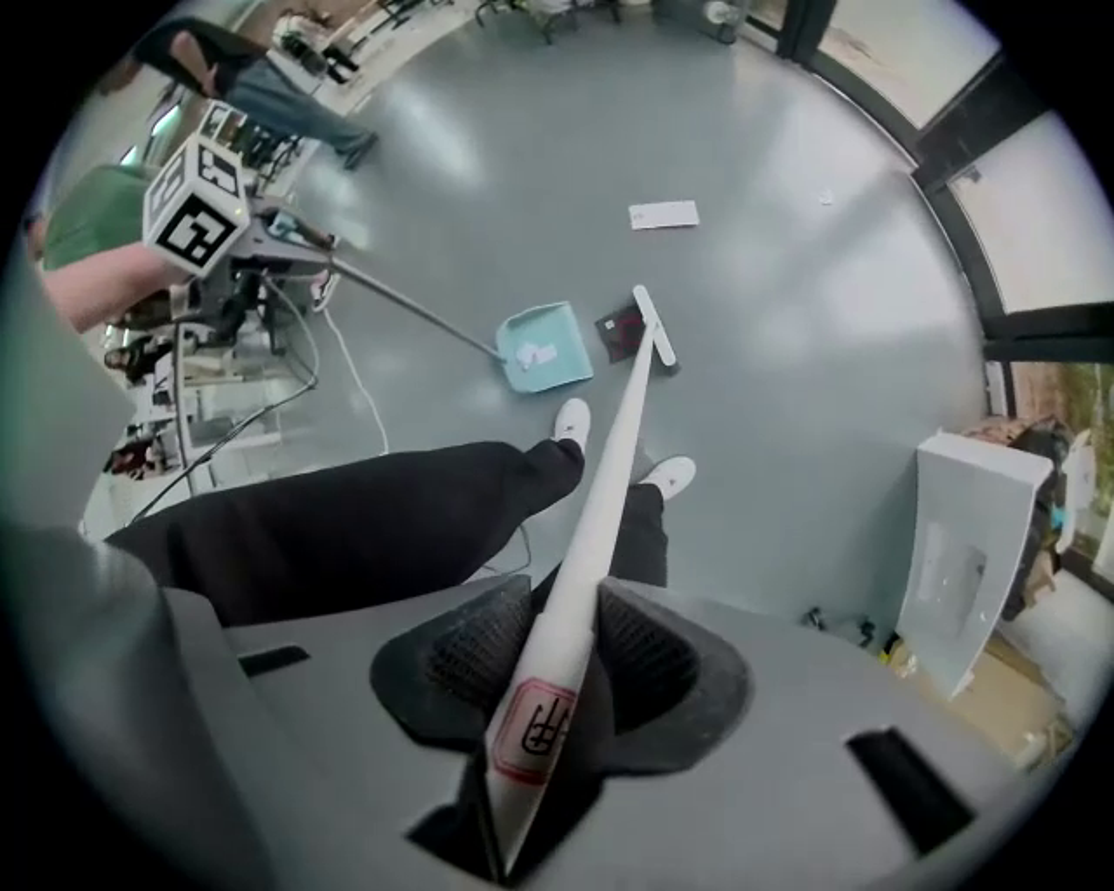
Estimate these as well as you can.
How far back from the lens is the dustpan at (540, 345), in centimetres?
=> The camera is 81.8 cm from the dustpan at (540, 345).
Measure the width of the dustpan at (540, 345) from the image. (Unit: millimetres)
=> 265 mm or so.
